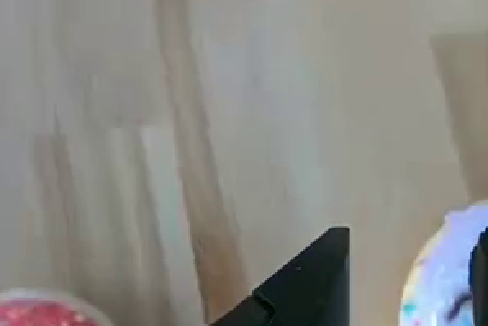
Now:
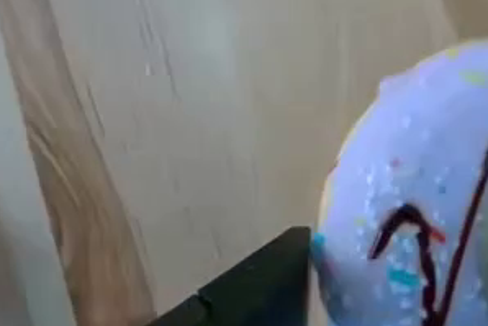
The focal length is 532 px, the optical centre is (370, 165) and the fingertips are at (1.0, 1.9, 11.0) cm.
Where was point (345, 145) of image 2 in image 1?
[424, 251]
